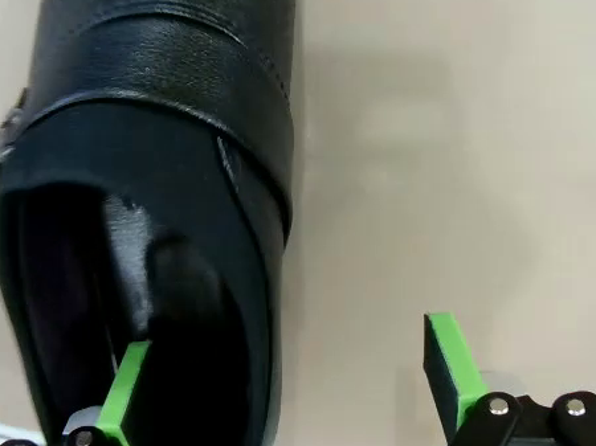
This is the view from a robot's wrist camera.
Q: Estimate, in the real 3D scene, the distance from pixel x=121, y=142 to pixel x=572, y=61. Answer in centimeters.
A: 17.8
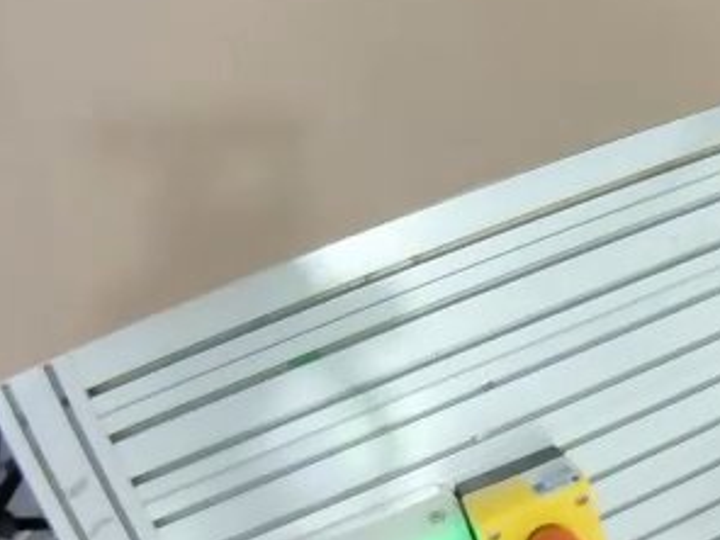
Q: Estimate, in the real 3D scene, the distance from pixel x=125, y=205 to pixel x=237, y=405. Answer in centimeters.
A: 19.8
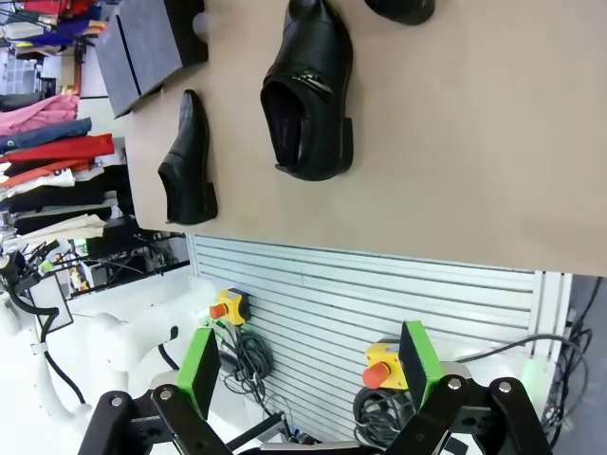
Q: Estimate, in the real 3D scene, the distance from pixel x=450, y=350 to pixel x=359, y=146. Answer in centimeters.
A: 37.9
